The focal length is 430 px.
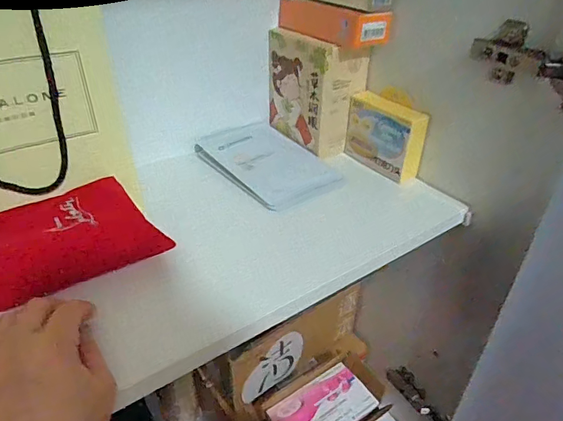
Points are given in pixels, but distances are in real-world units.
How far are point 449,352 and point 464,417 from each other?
0.292 feet

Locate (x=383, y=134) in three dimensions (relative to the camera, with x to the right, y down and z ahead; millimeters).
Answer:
(115, -86, 484)

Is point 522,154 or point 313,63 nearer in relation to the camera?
point 522,154

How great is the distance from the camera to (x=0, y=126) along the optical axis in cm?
33.7

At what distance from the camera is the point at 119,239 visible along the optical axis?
35.4cm

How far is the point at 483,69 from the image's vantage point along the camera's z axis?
38.9cm

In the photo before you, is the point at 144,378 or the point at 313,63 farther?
the point at 313,63

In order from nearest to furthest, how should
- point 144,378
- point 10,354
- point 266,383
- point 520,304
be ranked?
point 10,354
point 144,378
point 520,304
point 266,383

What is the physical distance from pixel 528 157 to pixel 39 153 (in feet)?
1.376

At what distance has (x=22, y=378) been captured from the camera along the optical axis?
23.2cm

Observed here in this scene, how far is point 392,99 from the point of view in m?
0.495

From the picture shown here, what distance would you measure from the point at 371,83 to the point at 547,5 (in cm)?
20.7

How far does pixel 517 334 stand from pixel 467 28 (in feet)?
1.030

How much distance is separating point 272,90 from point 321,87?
9.8 cm

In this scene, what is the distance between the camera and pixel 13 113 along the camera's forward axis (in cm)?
33.9

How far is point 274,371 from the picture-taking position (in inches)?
23.97

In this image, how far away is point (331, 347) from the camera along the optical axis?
0.689 m

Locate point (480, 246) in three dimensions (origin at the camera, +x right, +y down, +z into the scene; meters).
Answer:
(0.214, 0.038, 0.466)

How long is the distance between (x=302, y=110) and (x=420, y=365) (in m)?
0.389

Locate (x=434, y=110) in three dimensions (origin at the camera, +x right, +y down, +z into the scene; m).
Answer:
(0.161, -0.106, 0.455)

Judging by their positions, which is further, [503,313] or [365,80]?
[365,80]

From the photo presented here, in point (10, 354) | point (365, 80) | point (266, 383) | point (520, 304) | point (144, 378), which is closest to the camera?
point (10, 354)

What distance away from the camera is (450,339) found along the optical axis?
1.801 ft
